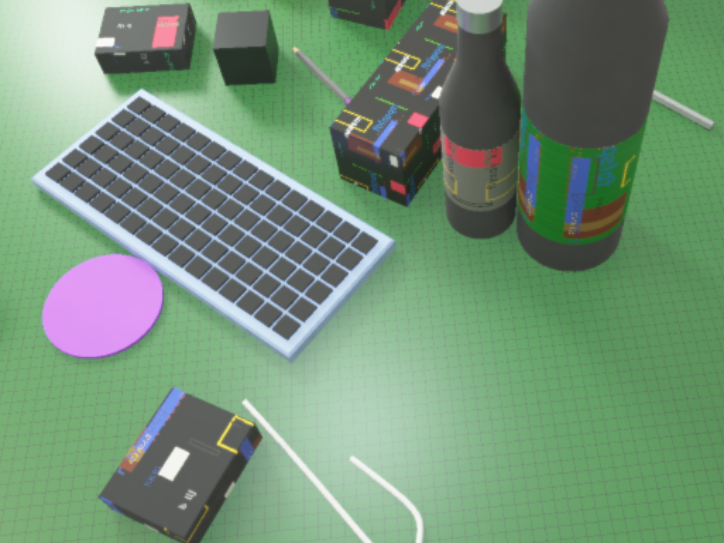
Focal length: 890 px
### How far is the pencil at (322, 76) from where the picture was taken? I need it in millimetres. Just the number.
845

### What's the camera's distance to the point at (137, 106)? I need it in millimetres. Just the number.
836

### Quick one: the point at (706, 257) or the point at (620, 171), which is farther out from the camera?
point at (706, 257)

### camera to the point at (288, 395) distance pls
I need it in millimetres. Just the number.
681

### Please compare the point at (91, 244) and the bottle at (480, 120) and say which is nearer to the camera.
bottle at (480, 120)

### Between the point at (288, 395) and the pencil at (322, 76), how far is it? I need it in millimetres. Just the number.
323

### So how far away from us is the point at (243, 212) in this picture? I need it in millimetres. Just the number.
757

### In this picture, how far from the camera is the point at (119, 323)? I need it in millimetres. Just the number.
728

